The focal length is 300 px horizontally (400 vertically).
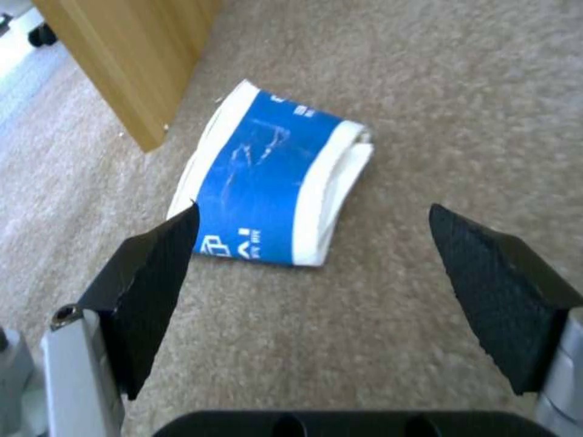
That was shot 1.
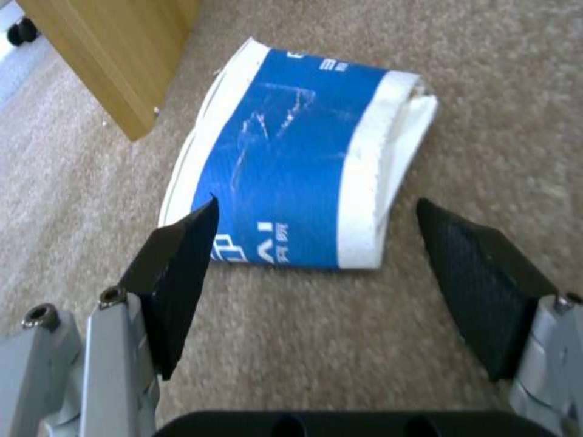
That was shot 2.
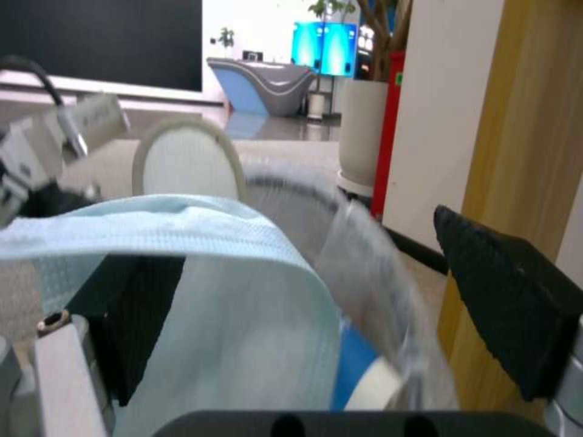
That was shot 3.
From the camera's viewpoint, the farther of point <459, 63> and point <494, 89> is point <459, 63>.
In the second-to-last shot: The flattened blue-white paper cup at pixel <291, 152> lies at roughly 13.2 cm from the camera.
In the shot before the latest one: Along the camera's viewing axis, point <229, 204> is 13.5 cm out.
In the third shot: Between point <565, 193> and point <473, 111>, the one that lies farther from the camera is point <473, 111>.
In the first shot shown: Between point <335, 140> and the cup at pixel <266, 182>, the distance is 4.5 cm.
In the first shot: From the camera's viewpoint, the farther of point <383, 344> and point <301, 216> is point <301, 216>.
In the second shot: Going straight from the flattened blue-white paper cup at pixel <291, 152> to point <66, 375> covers 9.7 cm.
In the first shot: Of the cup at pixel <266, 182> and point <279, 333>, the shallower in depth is point <279, 333>.
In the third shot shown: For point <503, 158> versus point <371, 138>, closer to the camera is point <503, 158>.
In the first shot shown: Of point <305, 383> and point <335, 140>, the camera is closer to point <305, 383>.
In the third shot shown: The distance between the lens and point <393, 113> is 131.2 cm.
